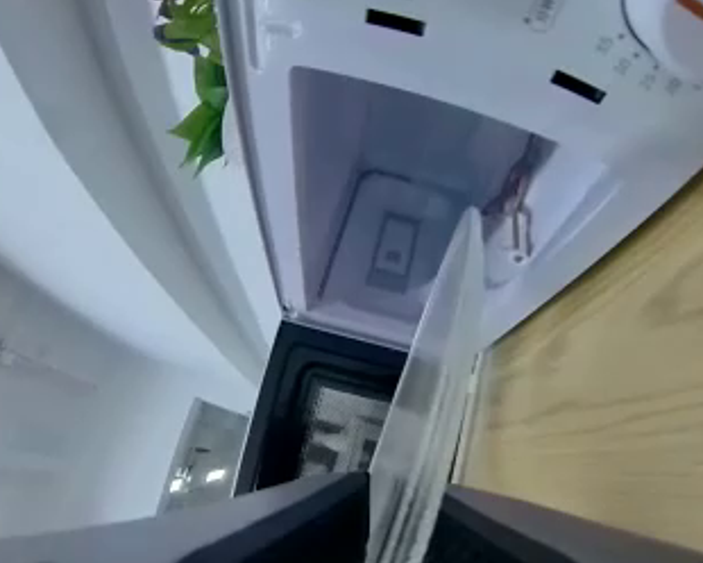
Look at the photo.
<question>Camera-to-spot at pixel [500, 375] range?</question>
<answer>About 34.9 centimetres.</answer>
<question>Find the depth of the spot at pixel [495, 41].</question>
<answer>About 11.8 centimetres.</answer>
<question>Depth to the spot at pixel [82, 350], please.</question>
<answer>About 249.9 centimetres.</answer>
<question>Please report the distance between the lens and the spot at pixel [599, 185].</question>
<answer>About 17.4 centimetres.</answer>
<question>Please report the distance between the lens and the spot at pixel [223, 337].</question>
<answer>About 151.2 centimetres.</answer>
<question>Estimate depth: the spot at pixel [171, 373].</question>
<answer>About 287.4 centimetres.</answer>
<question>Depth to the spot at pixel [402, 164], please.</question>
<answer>About 50.8 centimetres.</answer>
